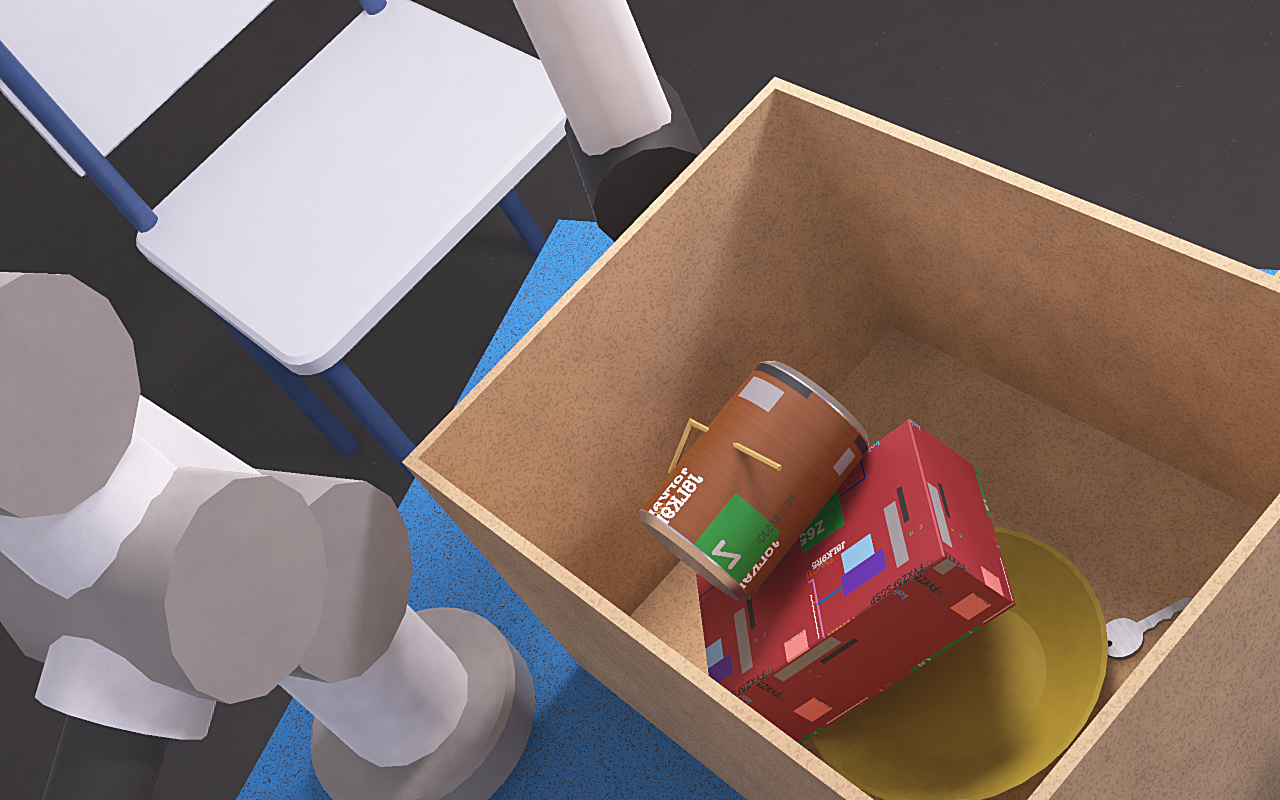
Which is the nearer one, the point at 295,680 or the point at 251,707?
the point at 295,680

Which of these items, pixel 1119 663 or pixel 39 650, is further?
pixel 1119 663

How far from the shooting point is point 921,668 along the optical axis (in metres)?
1.022

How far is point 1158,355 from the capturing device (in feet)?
3.096

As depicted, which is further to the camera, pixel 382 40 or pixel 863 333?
pixel 382 40

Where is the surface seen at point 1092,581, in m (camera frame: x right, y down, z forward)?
(0.248, 0.099, 1.015)

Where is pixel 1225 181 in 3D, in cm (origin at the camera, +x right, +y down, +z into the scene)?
(67.8, -25.3, 214.5)

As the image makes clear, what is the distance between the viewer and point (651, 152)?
1069 millimetres

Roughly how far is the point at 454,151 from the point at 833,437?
1129 mm

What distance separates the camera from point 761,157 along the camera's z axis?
1.047 metres

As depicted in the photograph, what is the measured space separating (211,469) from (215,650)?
0.092 meters

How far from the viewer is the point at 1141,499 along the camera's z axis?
1034 mm

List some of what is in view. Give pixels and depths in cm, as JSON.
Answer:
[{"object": "box", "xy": [863, 589], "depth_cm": 93.3}, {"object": "can", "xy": [747, 497], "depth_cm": 94.3}]

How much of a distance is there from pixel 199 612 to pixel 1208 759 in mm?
449

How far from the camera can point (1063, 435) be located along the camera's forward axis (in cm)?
108.1

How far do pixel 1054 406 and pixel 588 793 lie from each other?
355 mm

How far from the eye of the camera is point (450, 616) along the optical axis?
1.148 metres

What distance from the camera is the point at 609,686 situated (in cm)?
109.6
